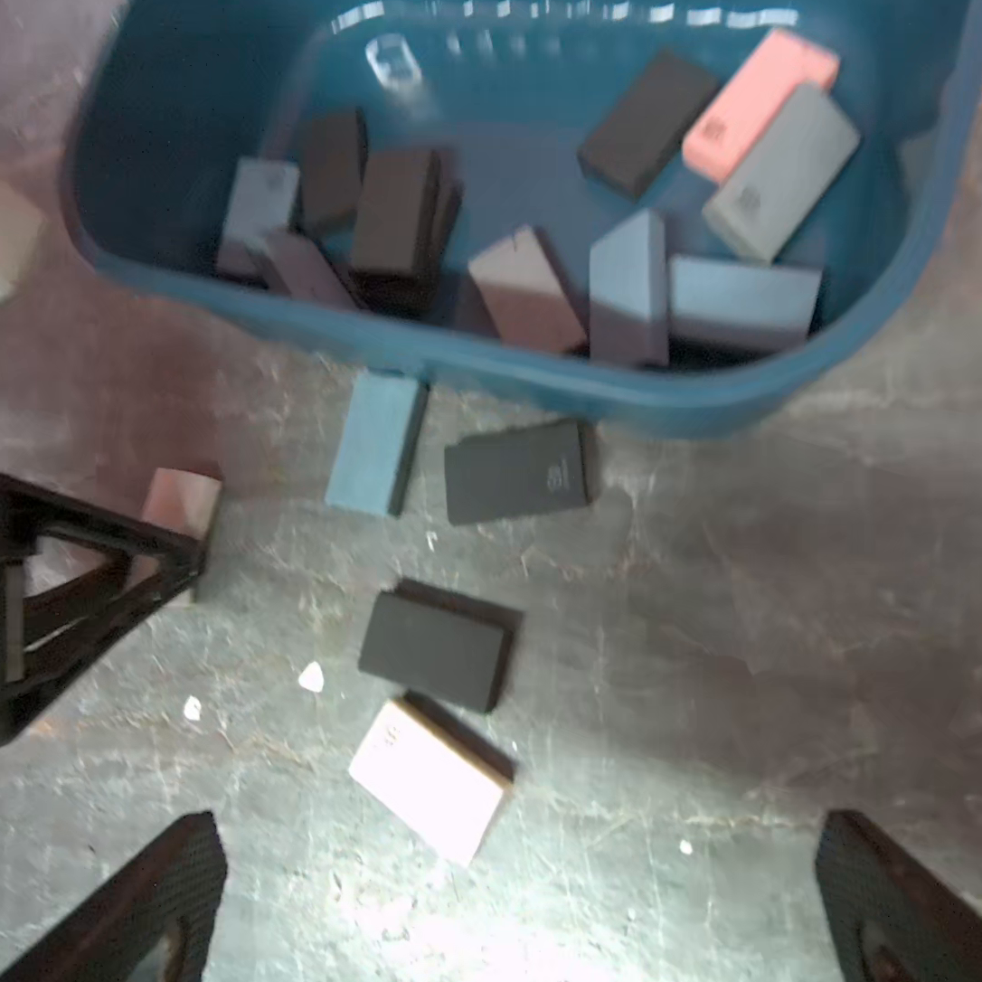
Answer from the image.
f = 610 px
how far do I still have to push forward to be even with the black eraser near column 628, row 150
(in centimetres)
16.6 centimetres
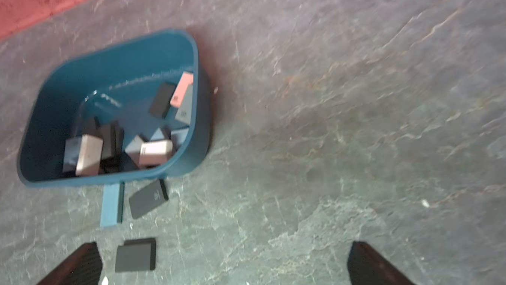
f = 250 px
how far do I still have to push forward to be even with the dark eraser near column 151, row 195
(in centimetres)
15.9 centimetres
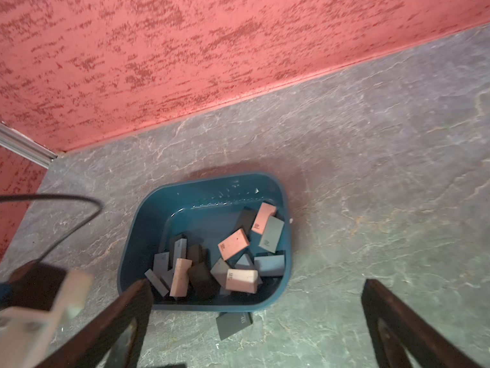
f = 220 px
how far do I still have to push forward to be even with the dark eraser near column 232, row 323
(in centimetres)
10.7 centimetres
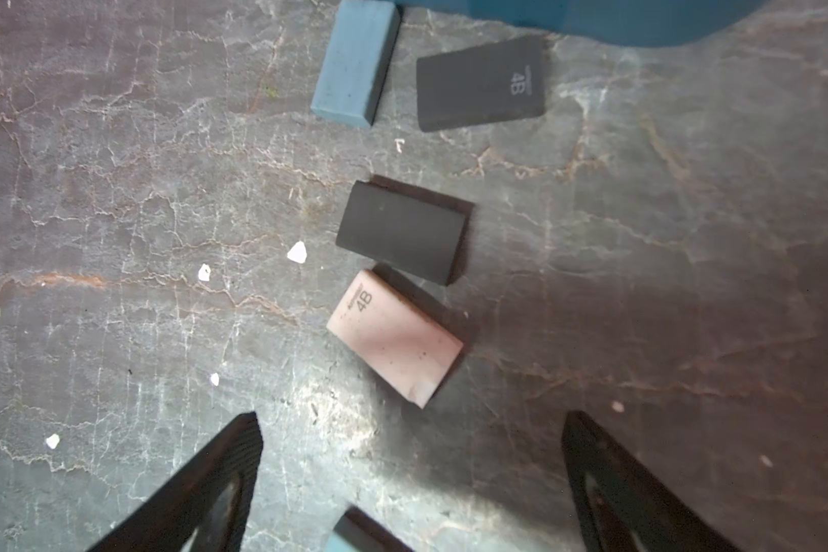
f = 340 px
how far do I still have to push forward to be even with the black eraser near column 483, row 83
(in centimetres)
6.8 centimetres
